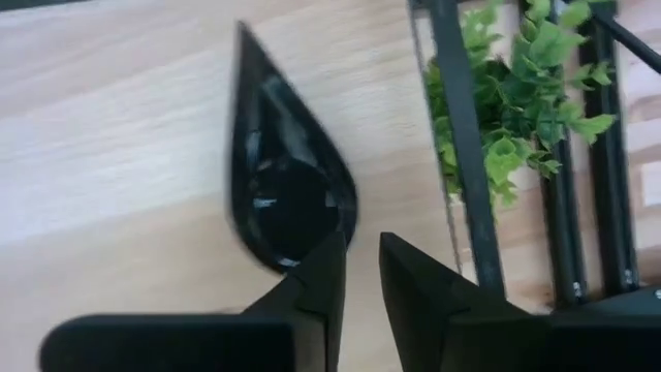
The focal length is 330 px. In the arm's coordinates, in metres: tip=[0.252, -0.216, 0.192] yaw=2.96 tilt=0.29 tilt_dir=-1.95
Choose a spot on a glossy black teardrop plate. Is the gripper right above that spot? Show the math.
Glossy black teardrop plate: at (294, 199)
Spot straight below the gripper: (348, 222)
Gap right in the image ~ -0.024 m
Gap up in the image ~ 0.010 m
Image right, in the arm's axes = (cos(yaw), sin(yaw)) = (cos(2.96), sin(2.96)) = (-0.984, 0.181)
Image up, in the arm's axes = (-sin(yaw), cos(yaw)) = (-0.181, -0.984)
Move = gap right * image right + gap up * image up = -0.024 * (-0.984, 0.181) + 0.010 * (-0.181, -0.984) = (0.022, -0.014) m
New position = tip + move = (0.252, -0.216) + (0.022, -0.014) = (0.274, -0.230) m
Length of the move = sqrt(0.022**2 + (-0.014)**2) = 0.026 m
Lined up (within 0.02 m)? 0.026 >= 0.02, so no
